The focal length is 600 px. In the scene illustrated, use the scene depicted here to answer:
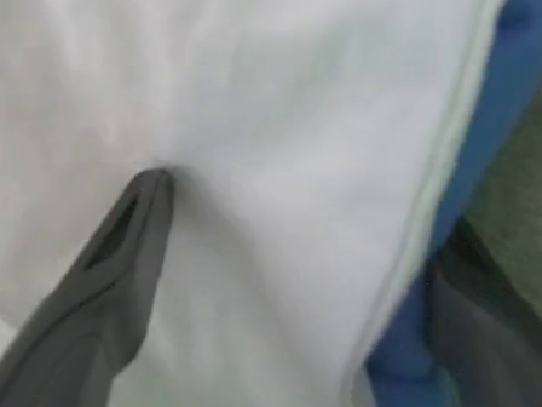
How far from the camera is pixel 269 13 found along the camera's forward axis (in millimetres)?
89

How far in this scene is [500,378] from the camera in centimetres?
7.3

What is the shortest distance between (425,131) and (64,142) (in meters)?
0.070

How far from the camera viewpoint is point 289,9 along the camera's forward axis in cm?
8.7

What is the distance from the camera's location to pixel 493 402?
7.4 centimetres

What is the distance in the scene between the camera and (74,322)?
0.252 feet

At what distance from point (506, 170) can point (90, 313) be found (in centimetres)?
6.0

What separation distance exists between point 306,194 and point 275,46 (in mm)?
23

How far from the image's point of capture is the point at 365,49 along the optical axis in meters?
0.082

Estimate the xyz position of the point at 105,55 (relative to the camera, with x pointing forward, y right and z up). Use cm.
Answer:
(10.7, -3.0, 2.7)

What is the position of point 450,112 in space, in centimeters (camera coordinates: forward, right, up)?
(7.8, 2.4, 1.2)

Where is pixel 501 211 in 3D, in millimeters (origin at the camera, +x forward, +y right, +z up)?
(87, 33, -1)

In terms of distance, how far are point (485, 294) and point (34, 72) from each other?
0.089 metres

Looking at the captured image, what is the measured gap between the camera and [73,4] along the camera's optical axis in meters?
0.107

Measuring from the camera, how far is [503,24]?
3.00 inches

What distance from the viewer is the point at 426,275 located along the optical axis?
89mm
